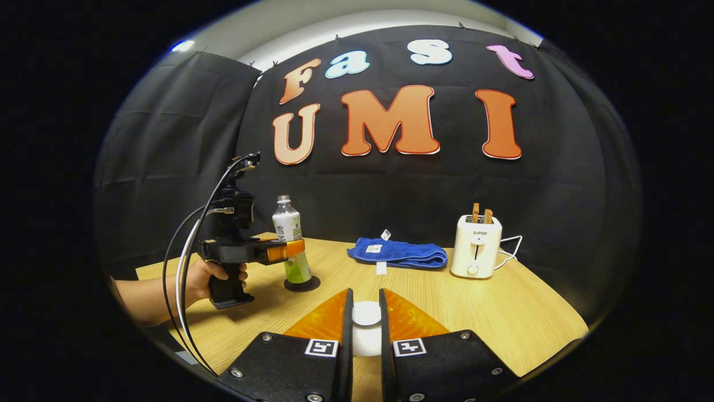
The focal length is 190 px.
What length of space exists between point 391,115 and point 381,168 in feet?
0.770

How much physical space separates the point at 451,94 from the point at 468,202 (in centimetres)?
45.4

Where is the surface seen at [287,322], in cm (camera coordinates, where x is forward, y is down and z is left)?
(25.4, 24.8, 13.1)

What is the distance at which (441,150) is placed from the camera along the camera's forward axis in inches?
22.46

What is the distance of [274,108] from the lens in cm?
91.2

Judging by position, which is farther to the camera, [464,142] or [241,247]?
[464,142]

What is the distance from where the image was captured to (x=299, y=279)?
377 mm

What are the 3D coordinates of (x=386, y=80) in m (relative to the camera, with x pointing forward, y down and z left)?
(0.623, -0.579, -0.117)

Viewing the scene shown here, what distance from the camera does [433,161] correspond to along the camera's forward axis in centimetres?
59.1

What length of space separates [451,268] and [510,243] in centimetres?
31.6

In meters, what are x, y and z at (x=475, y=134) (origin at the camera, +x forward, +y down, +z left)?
(0.505, -0.261, -0.397)

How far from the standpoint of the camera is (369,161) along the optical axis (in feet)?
2.272

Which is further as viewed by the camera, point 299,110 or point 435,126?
point 299,110

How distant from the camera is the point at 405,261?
51.6 centimetres

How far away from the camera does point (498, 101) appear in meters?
0.426

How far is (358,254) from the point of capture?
23.41 inches

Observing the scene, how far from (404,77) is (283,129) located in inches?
25.65

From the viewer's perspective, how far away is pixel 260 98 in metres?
0.969

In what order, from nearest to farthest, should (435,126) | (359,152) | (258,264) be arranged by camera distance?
(258,264) → (435,126) → (359,152)

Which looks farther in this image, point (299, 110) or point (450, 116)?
point (299, 110)

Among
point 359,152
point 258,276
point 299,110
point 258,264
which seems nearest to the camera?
point 258,276

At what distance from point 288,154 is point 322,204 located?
343 millimetres

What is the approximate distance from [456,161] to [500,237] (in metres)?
0.330
